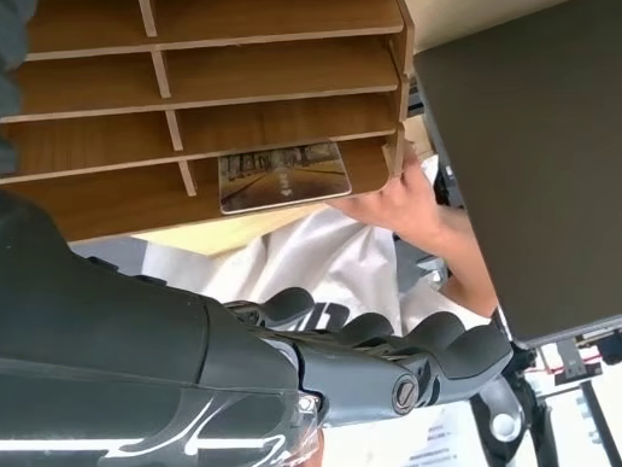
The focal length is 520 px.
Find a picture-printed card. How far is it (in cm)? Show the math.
Location: (286, 175)
Edges: (219, 186), (347, 168)
Size in the image = √((347 − 219)² + (186 − 168)²) = 129 px
True size ≈ 5.6 cm
Distance = focal length × true size ÷ size in the image = 520 × 5.6 ÷ 129 = 22.6 cm
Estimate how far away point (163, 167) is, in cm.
25.9
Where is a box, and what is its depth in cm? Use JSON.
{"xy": [223, 34], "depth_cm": 20.0}
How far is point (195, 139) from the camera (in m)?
0.235
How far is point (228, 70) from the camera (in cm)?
22.4
